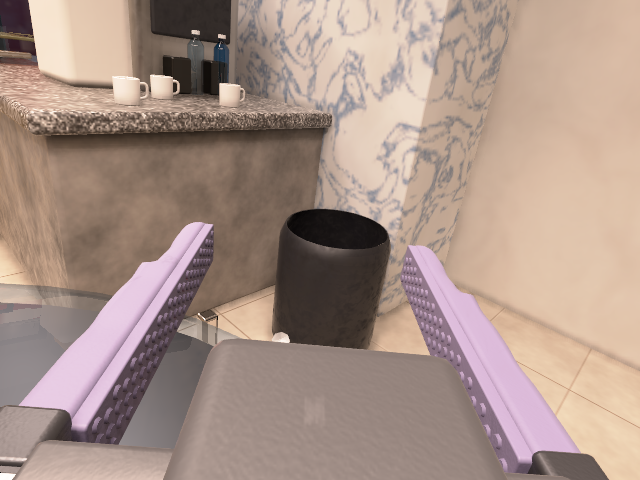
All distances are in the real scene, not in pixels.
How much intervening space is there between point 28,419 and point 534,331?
244.6cm

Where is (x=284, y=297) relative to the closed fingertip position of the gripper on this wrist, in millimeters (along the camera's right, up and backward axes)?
(-144, -235, -1487)

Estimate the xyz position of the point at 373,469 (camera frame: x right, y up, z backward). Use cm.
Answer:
(0.5, -2.0, -3.5)

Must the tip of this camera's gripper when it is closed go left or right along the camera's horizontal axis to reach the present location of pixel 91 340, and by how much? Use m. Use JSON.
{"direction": "left", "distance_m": 0.048}

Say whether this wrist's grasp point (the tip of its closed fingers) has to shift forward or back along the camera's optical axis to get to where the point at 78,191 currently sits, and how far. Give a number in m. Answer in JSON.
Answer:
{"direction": "forward", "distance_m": 1.157}

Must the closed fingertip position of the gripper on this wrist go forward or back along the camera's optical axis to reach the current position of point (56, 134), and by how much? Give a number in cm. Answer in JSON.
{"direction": "forward", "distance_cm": 101.8}

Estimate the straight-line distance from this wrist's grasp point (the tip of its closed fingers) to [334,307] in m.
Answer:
1.42

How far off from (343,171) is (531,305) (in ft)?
4.26

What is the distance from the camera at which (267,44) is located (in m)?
2.21

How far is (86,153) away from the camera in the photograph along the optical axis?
130.1cm

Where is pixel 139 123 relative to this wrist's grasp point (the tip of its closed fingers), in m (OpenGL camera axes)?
(-0.604, 0.398, -1.169)

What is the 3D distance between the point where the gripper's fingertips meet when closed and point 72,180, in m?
1.40

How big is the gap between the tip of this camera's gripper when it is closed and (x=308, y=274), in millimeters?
1371

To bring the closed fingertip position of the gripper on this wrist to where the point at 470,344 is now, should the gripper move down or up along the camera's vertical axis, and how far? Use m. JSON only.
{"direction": "down", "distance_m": 0.023}

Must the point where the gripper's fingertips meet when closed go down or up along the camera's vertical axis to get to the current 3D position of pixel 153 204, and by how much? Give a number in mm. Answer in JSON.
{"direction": "up", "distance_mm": 142}

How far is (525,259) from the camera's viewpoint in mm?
2194

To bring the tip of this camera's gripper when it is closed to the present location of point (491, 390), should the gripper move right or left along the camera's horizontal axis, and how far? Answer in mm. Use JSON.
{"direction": "right", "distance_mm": 44}

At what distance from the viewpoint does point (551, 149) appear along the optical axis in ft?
6.54

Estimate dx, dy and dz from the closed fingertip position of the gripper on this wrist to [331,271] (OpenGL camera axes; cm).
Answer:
(4.8, -11.4, -133.3)

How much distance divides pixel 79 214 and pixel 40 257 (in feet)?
1.68
